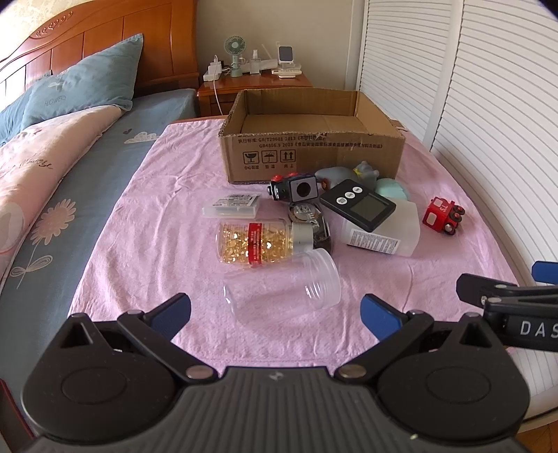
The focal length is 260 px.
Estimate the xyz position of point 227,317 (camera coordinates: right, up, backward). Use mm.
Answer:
(-44, -77, -229)

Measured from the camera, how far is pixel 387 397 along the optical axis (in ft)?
0.155

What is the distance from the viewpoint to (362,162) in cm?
33.3

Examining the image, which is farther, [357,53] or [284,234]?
[357,53]

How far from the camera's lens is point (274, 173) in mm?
353

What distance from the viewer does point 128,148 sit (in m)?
0.647

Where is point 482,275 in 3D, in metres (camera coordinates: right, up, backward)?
(0.259, -0.051, -0.246)

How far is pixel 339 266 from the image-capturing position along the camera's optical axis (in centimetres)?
26.7

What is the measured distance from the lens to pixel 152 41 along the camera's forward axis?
0.859 m

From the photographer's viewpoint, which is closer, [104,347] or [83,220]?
[104,347]

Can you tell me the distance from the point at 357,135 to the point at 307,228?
155mm

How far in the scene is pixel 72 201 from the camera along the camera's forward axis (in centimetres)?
48.2

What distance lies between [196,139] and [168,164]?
0.091 m

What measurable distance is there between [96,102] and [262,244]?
103.8cm

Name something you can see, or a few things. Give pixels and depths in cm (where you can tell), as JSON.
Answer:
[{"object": "open cardboard box", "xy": [314, 153], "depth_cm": 33.0}, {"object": "clear empty jar", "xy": [283, 289]}, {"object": "small black toy", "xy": [295, 186], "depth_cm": 29.9}, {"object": "wooden nightstand", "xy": [255, 82], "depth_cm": 97.4}, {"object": "white bottle", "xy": [387, 230], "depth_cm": 25.2}, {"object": "red toy train", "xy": [443, 216], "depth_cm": 28.1}]

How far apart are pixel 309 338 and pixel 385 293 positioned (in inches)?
3.56

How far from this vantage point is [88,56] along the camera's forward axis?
0.763 meters

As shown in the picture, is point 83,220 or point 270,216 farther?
point 83,220
